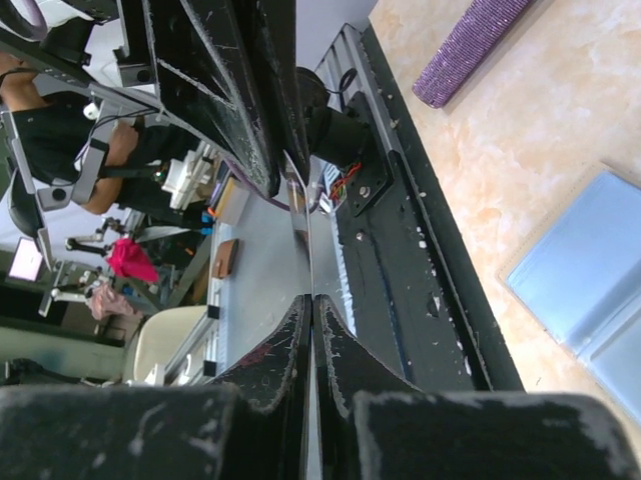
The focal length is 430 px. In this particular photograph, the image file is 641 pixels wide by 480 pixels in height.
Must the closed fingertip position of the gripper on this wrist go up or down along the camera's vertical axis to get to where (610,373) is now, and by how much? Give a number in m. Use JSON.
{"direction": "down", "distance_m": 0.052}

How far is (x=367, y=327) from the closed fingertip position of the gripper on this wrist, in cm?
29.9

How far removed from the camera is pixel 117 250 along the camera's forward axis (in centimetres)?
271.2

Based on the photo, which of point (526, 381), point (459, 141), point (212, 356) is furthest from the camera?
point (212, 356)

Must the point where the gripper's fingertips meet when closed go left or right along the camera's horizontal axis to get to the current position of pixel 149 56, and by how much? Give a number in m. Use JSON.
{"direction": "left", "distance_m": 0.071}

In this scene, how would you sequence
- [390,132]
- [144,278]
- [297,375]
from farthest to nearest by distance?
[144,278] > [390,132] > [297,375]

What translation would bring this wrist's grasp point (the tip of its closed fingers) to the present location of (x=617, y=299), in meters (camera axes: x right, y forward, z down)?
(0.170, 0.092, 0.012)

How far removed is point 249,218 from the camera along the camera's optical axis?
85.9 cm

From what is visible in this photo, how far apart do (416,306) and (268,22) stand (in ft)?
0.95

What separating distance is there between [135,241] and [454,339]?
2867 millimetres

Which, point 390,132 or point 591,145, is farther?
point 390,132

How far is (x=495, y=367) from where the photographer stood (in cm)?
30.9

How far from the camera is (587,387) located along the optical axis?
24.7 centimetres

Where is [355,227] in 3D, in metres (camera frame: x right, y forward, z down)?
(0.041, 0.512, -0.015)

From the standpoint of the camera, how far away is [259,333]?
653mm

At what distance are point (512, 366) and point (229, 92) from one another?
25.7 cm

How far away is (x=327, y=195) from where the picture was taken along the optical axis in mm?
601

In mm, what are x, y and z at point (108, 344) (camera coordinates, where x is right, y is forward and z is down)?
(-1915, 3911, 946)

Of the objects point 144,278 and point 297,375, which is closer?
point 297,375

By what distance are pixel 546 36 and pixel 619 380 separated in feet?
0.90

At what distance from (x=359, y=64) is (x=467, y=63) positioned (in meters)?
0.27

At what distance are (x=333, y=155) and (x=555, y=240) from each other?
0.30m

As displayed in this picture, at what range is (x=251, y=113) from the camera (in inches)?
6.32

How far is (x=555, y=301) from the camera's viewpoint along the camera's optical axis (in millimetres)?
272

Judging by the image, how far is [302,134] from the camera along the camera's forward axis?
17.4 centimetres

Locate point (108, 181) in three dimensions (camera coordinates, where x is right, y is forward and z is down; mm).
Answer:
(-758, 1554, -210)

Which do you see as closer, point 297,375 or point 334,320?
point 297,375
